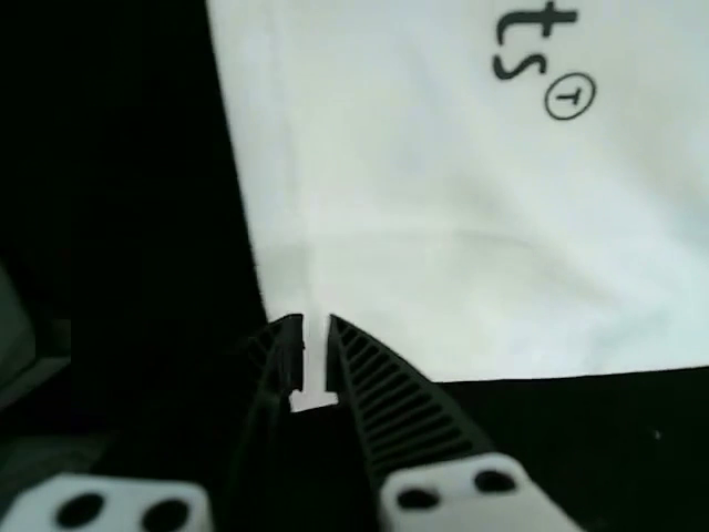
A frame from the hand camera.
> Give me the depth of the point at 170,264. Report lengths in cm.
About 14.3 cm from the camera.
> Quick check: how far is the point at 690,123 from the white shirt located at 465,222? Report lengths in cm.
The distance is about 5.8 cm.
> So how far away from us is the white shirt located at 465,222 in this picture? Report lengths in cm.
I'd say 13.6 cm.
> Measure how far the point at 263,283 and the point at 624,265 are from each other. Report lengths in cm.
Roughly 10.0 cm in a straight line.
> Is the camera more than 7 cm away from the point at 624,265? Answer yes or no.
Yes.
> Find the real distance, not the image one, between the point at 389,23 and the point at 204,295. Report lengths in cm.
Approximately 8.7 cm.
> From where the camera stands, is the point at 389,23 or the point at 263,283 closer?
The point at 389,23 is nearer the lens.
